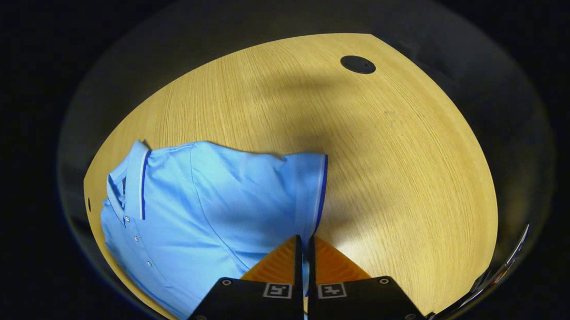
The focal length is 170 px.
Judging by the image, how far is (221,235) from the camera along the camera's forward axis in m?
0.138

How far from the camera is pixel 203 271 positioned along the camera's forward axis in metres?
0.127

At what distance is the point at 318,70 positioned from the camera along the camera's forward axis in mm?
199

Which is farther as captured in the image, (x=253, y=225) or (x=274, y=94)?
(x=274, y=94)

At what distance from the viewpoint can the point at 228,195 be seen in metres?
0.152

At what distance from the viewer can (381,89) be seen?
0.177 metres

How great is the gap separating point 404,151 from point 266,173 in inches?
5.75

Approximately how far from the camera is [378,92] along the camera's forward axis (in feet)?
0.575

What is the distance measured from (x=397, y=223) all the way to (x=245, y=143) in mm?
177

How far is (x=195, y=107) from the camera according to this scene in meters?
0.202

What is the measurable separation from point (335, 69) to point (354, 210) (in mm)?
212

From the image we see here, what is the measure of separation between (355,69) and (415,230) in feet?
0.818

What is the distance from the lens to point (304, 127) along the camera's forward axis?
0.546ft

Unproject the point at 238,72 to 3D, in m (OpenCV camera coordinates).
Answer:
(-0.075, -0.154, 0.217)

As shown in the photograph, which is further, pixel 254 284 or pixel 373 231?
pixel 373 231

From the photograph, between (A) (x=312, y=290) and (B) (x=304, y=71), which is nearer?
(A) (x=312, y=290)

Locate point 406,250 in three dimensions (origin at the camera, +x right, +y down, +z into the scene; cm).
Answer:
(11.6, 10.0, 10.6)

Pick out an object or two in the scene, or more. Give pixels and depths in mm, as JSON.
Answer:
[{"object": "counter", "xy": [384, 150], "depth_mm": 147}, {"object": "blue shirt", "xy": [198, 211], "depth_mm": 149}]
